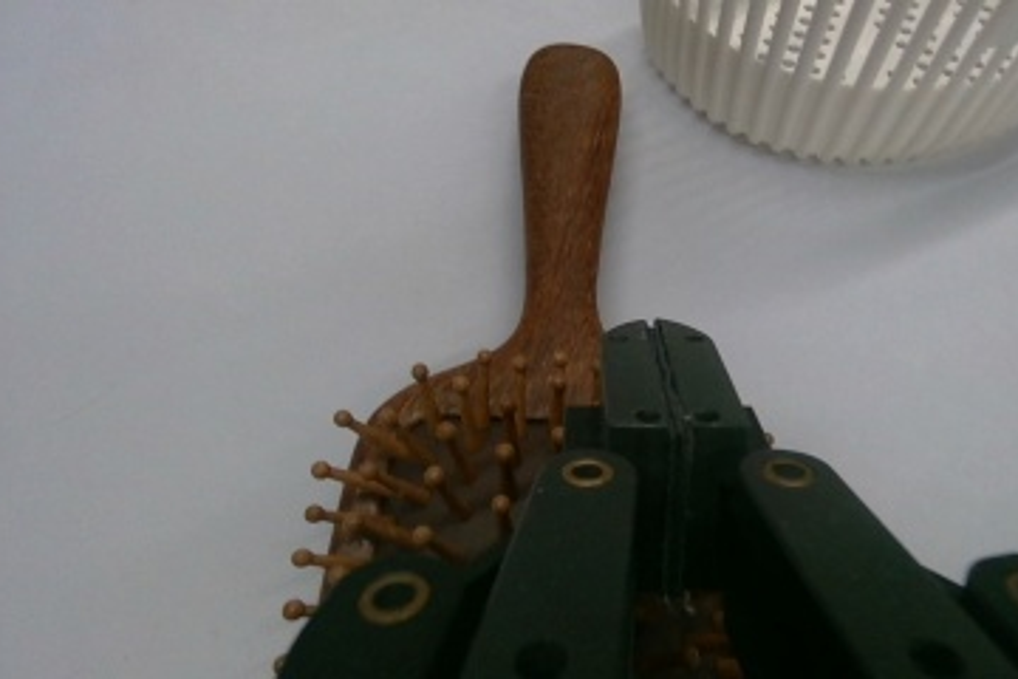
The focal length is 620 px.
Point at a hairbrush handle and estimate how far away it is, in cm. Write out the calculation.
Pixel: (569, 100)
Edges: (523, 190), (605, 191)
Size in pixels = √((605 − 523)² + (191 − 190)²) = 82 px
Real size ≈ 2.2 cm
Distance = focal length × real size / size in pixels = 620 × 2.2 / 82 = 16.6 cm
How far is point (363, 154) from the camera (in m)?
0.188
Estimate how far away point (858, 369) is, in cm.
15.3
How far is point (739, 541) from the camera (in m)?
0.073
